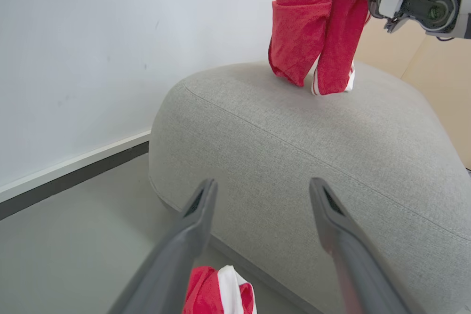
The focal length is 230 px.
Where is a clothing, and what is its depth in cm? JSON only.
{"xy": [319, 16], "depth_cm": 29.9}
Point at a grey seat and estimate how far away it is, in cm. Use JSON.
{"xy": [248, 132], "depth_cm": 32.5}
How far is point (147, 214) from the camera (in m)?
0.535
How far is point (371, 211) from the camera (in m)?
0.282
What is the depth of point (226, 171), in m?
0.337
